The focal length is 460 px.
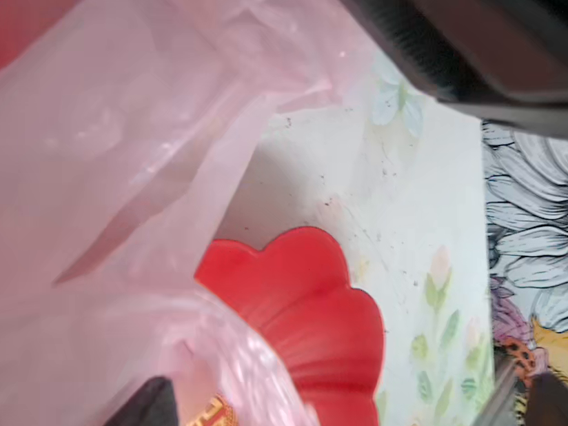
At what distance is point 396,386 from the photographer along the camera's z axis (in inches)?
18.46

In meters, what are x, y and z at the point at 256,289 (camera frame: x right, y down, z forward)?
(-0.014, 0.041, 0.297)

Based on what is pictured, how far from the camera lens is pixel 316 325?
1.057ft

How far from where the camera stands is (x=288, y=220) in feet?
1.13

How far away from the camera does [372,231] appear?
413 mm

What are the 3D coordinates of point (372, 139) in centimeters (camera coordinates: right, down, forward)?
(7.8, -6.1, 39.6)

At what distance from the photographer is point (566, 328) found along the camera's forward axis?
0.62 meters

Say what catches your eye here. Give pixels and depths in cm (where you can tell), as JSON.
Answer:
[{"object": "bag", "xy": [276, 29]}, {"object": "red flower-shaped plate", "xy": [317, 316], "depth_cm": 32.1}]

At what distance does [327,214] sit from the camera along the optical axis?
37.2cm

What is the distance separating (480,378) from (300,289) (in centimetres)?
41.9

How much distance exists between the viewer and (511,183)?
0.61 m

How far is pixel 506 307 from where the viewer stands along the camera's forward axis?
0.68 meters
